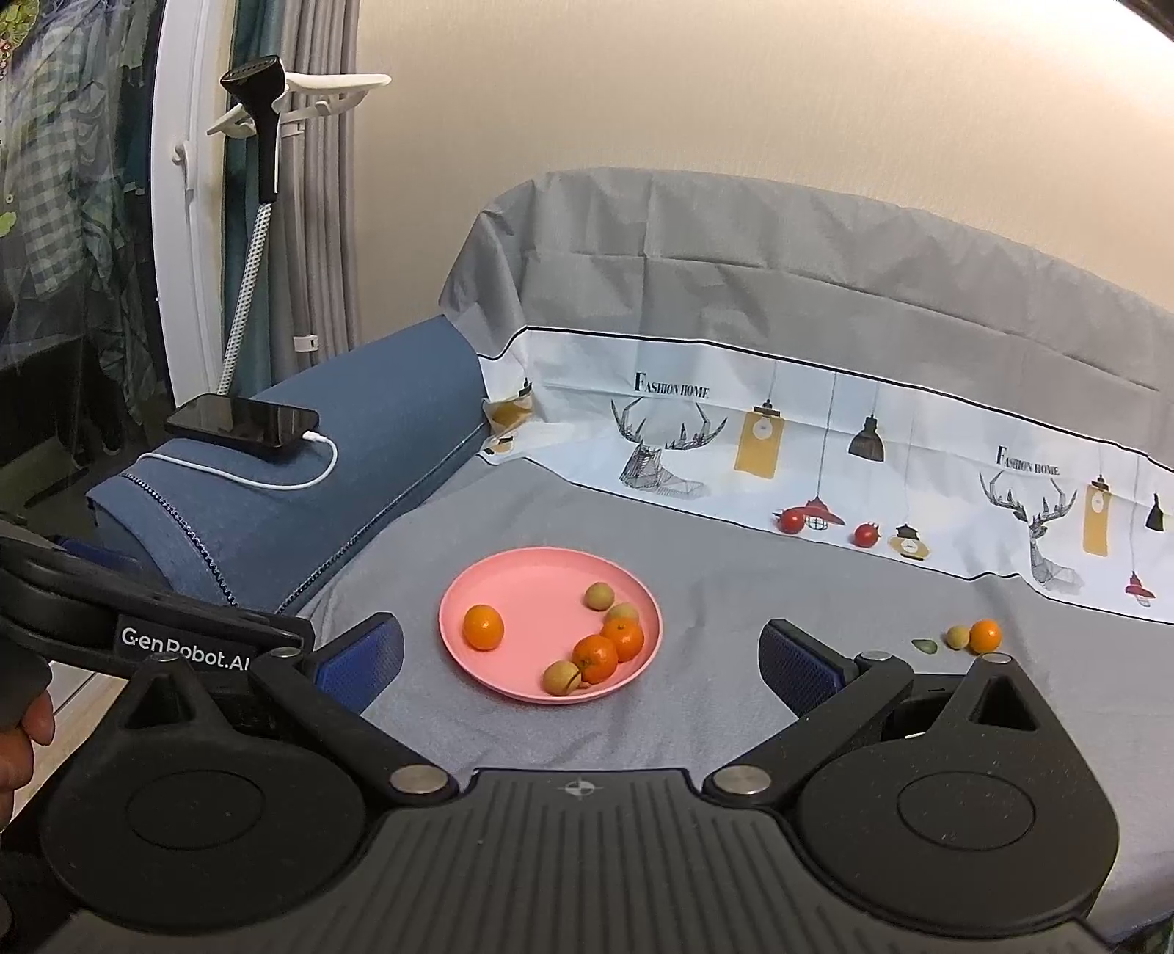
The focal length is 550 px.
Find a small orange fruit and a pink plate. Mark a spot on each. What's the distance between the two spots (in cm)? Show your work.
Small orange fruit: pixel (483, 627), depth ~ 45.5 cm
Pink plate: pixel (536, 588), depth ~ 54.1 cm
Gap across the image ~ 4.3 cm
Depth gap = 54.1 - 45.5 = 8.6 cm
Total distance = sqrt(gap across the image**2 + depth gap**2) = sqrt(4.3**2 + 8.6**2) = 9.6 cm
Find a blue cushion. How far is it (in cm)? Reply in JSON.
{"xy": [397, 405], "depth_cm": 61.5}
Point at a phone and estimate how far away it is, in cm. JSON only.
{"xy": [263, 428], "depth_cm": 44.6}
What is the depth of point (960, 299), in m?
0.668
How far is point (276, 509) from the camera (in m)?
0.421
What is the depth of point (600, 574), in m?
0.555
